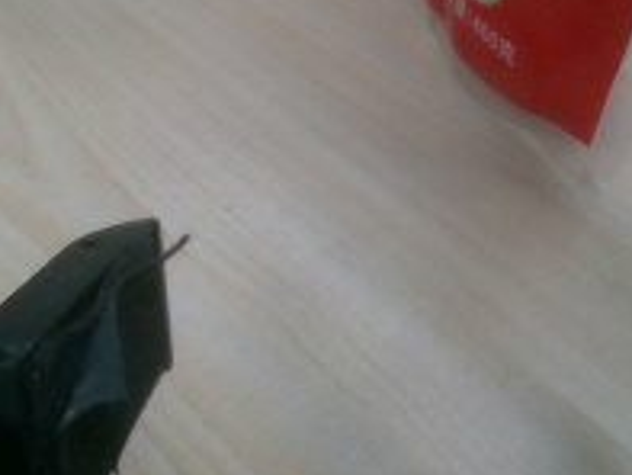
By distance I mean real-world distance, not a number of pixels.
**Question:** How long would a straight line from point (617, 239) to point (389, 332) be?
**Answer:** The 3D distance between point (617, 239) and point (389, 332) comes to 5.2 centimeters.

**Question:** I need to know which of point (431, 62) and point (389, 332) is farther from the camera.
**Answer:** Of the pair point (431, 62) and point (389, 332), the one farther out is point (431, 62).

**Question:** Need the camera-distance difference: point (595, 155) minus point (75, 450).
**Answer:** Seen from the camera, point (595, 155) lies further off than point (75, 450) by about 8.0 centimeters.

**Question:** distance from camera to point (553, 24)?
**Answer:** Measured from the camera, point (553, 24) is 12.9 centimeters away.

